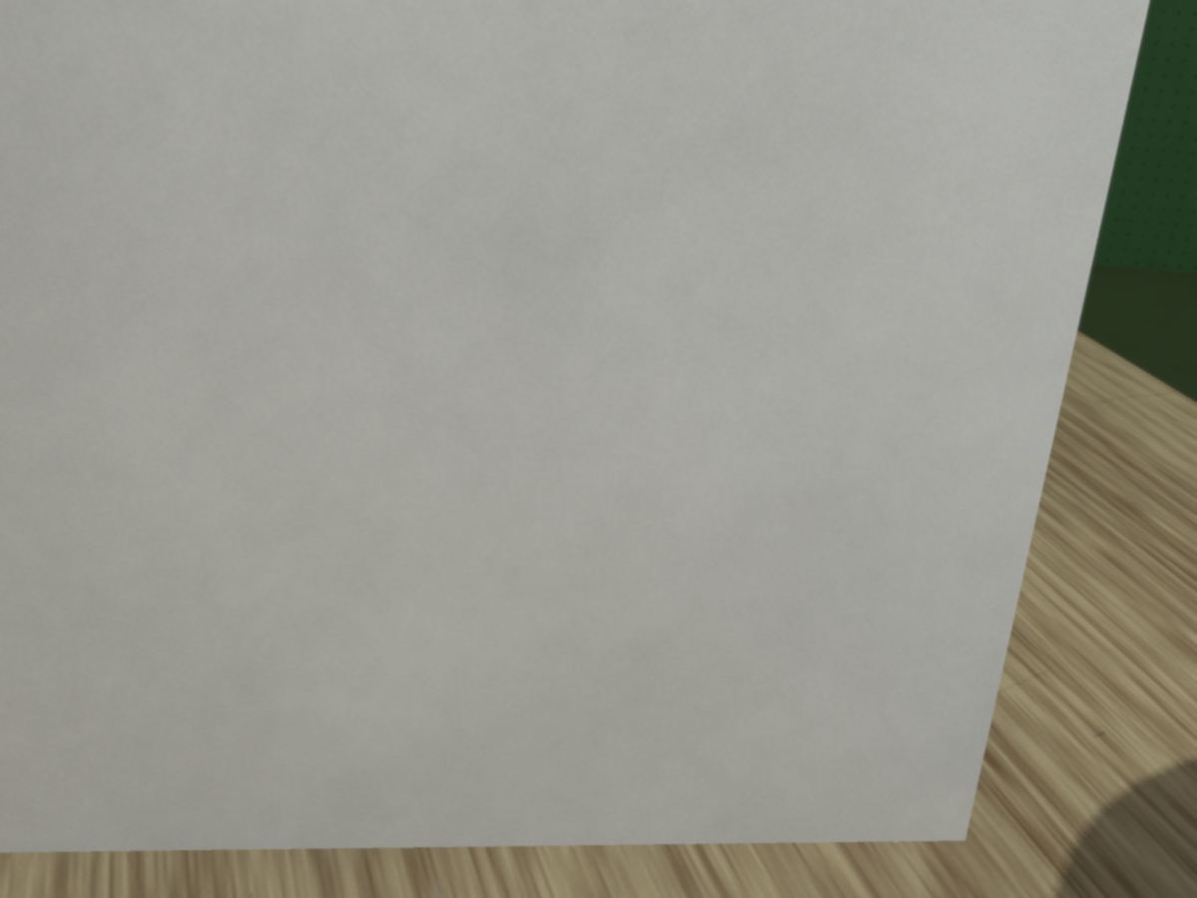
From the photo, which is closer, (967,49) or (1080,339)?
(967,49)

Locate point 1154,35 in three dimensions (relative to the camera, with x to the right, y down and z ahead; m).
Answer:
(1.224, -0.910, 2.979)

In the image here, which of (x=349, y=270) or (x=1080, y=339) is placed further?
(x=1080, y=339)

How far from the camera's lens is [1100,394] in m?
0.506

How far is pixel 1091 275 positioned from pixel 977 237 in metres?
3.129

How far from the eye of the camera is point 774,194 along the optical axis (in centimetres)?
22.1

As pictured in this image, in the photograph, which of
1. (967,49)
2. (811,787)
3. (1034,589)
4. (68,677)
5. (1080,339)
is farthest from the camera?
(1080,339)

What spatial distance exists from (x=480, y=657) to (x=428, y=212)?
0.287ft

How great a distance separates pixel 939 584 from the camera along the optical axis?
257 mm

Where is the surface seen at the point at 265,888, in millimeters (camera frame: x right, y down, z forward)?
(-65, 86, 266)

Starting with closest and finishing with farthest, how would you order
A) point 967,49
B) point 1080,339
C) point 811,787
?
1. point 967,49
2. point 811,787
3. point 1080,339

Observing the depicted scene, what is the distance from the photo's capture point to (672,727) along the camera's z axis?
0.268 m

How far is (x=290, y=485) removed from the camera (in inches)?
9.39

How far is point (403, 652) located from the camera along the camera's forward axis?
0.839 ft

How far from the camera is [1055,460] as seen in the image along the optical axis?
45.4cm

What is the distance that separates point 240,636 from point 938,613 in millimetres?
132

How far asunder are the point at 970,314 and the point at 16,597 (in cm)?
17.7

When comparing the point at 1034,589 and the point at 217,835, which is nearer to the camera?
the point at 217,835

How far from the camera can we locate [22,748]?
0.852 feet

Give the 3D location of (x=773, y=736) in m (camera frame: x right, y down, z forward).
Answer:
(0.035, 0.058, 0.271)

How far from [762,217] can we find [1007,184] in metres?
0.041

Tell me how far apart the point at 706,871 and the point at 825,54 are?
0.161 meters

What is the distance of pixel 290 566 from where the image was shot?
0.806 ft
